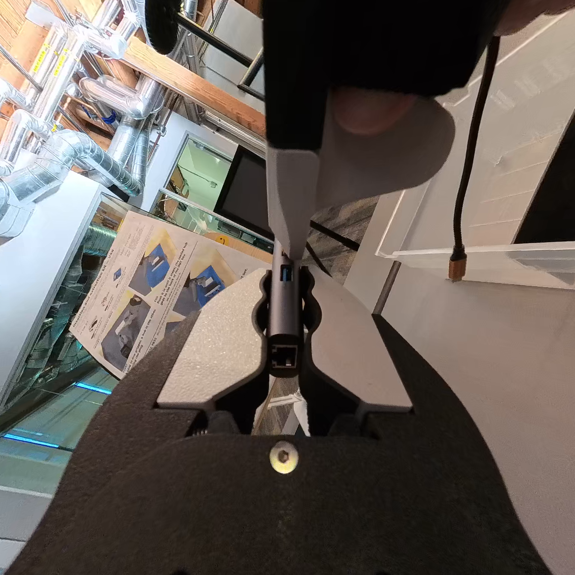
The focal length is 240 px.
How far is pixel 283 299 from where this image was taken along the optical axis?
9.8 cm

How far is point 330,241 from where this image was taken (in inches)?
118.99

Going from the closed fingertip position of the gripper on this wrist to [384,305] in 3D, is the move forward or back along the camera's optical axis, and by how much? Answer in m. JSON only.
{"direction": "forward", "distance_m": 0.273}

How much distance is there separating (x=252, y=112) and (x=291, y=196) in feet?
10.34

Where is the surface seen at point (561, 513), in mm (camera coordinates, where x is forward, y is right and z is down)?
(160, 182, 150)

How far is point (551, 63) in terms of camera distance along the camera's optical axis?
0.22 metres

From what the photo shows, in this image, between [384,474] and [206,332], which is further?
[206,332]

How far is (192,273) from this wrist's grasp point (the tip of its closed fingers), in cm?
31.9

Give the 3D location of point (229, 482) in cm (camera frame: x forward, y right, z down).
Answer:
(4.5, -1.1, 3.7)

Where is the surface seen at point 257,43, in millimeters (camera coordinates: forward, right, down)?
(4303, -532, -4346)

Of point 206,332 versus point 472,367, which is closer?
point 206,332

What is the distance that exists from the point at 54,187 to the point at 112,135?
1739 millimetres

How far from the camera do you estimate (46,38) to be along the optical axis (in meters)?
2.02

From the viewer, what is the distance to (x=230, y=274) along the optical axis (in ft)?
1.35

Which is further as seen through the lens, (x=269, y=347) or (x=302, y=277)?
(x=302, y=277)

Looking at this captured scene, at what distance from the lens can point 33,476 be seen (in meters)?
2.40

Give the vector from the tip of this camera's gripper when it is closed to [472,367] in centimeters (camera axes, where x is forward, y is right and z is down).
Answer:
(10.4, 19.1, 9.1)

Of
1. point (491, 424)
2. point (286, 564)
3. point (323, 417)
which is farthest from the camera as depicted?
point (323, 417)

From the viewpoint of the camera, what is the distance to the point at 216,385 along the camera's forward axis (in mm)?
67

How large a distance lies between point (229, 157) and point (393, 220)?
13.693 ft

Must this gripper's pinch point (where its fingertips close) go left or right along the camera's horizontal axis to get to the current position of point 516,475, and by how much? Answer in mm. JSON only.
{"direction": "right", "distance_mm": 179}

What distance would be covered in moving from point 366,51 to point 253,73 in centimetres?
89.8

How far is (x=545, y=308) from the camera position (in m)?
0.21

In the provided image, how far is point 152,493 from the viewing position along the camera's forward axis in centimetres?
4.4

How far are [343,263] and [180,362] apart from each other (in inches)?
95.90

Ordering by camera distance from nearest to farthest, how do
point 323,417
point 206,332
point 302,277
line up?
point 206,332 < point 302,277 < point 323,417

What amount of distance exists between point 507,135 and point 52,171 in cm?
297.6
